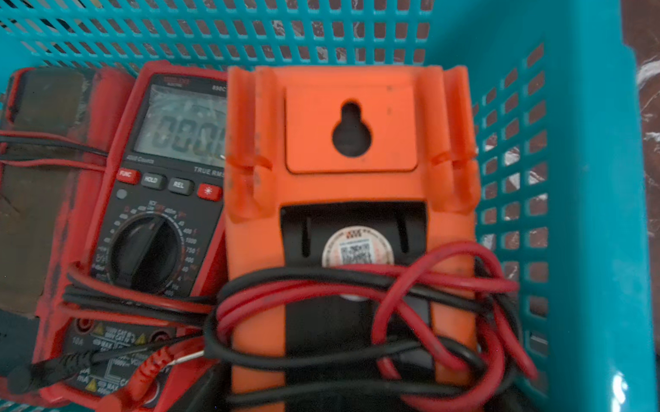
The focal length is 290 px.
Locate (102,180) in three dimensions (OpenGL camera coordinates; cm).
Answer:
(-12.8, 1.3, -17.4)

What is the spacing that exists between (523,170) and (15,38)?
291mm

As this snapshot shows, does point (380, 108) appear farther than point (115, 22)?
No

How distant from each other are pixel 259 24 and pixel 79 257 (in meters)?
0.160

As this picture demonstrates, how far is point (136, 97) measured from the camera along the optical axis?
17.0cm

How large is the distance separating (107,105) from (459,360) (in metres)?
0.218

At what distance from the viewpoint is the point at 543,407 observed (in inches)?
3.31

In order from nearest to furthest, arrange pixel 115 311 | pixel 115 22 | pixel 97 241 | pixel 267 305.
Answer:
pixel 267 305
pixel 115 311
pixel 97 241
pixel 115 22

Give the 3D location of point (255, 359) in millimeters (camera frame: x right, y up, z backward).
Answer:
(-18, -34, -70)

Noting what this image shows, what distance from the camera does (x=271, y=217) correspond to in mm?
75

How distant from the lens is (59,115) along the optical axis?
0.186 meters

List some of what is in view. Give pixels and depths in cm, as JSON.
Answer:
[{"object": "red multimeter", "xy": [161, 210], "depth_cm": 15.2}, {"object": "orange multimeter", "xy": [348, 174], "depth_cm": 7.6}]

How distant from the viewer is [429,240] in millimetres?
72

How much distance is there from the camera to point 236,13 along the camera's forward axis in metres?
0.159

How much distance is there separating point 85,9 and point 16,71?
0.077 metres

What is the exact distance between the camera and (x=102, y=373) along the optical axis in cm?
14.8

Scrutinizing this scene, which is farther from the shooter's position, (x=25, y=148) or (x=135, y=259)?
(x=25, y=148)

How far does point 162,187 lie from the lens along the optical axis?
0.508 ft
